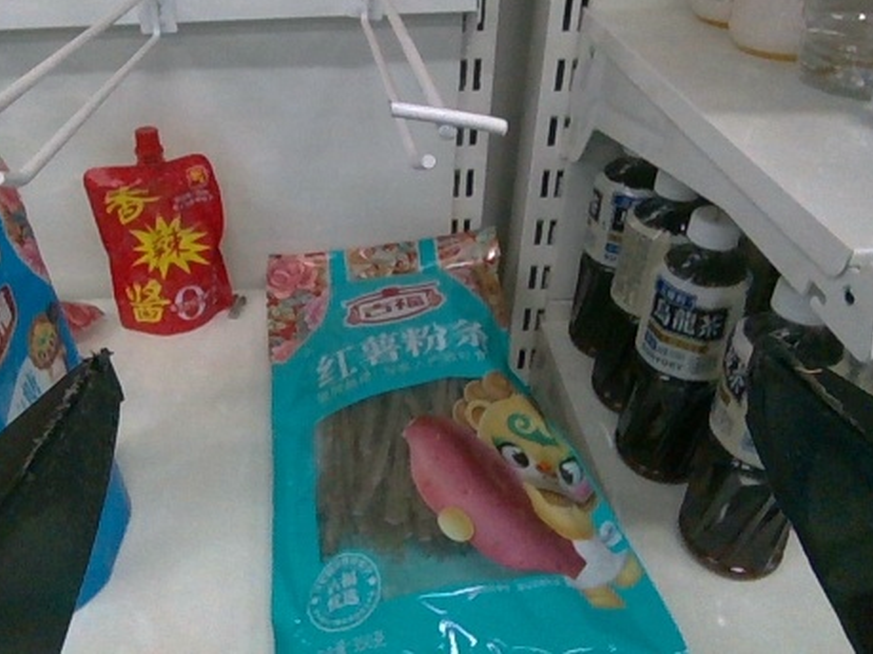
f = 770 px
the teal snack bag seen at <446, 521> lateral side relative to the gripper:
right
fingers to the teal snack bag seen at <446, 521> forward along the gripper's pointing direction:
20 cm
